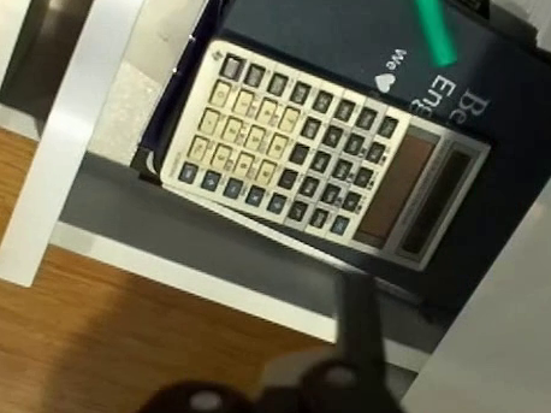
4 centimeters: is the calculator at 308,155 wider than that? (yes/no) yes
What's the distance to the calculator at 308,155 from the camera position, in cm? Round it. 39 centimeters
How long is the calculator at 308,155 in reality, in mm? 134 millimeters
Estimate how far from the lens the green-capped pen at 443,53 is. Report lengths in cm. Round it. 37 centimeters
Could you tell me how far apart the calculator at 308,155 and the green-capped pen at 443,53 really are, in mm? 74 millimeters
